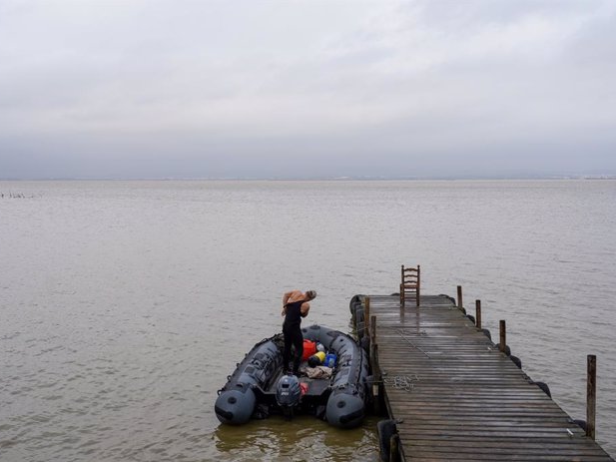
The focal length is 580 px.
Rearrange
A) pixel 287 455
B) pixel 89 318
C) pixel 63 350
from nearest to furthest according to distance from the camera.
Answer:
1. pixel 287 455
2. pixel 63 350
3. pixel 89 318

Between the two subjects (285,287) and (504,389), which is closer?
(504,389)

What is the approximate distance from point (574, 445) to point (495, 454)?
116 cm

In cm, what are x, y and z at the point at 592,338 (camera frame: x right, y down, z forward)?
(781, 297, 1597)

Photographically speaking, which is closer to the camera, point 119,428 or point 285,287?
point 119,428

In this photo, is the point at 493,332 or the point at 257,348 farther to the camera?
the point at 493,332

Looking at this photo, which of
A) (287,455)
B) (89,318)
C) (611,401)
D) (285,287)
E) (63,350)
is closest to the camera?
(287,455)

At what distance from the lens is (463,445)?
7.87 meters

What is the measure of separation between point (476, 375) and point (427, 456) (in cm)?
338

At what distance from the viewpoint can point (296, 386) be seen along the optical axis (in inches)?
432

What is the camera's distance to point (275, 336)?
1400 centimetres

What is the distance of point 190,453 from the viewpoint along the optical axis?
33.1ft

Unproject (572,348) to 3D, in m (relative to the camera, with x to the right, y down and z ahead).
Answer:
(6.89, 3.07, 15.13)

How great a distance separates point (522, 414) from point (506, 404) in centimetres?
41

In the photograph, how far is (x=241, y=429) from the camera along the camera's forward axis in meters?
10.8

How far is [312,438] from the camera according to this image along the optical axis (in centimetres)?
1042

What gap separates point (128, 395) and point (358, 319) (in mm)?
7102

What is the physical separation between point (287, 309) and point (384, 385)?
302 centimetres

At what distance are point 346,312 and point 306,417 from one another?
8.59 m

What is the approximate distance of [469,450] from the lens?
7.73 meters

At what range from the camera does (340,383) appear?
37.1 ft

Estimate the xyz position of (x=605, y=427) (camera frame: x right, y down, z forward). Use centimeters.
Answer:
(550, 364, 1076)

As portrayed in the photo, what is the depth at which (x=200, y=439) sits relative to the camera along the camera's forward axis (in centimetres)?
1055
